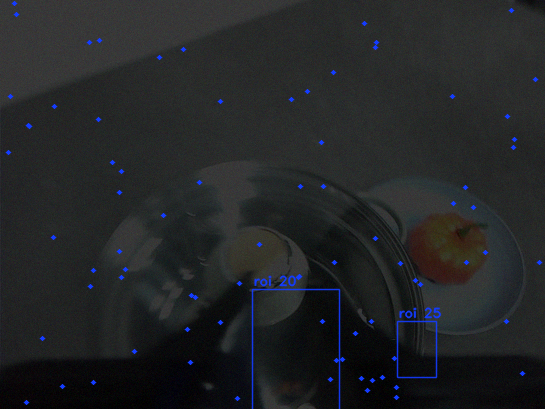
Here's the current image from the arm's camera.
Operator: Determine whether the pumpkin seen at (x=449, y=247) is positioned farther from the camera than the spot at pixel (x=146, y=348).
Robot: yes
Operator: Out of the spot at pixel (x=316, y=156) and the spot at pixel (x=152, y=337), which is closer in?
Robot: The nearer one is the spot at pixel (x=152, y=337).
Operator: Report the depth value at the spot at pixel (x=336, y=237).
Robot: It's roughly 13.9 inches from the lens.
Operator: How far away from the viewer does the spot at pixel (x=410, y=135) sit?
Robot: About 22.8 inches from the camera.
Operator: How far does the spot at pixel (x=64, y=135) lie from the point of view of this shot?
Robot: 22.4 inches from the camera.
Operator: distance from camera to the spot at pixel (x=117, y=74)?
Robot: Its depth is about 25.6 inches.
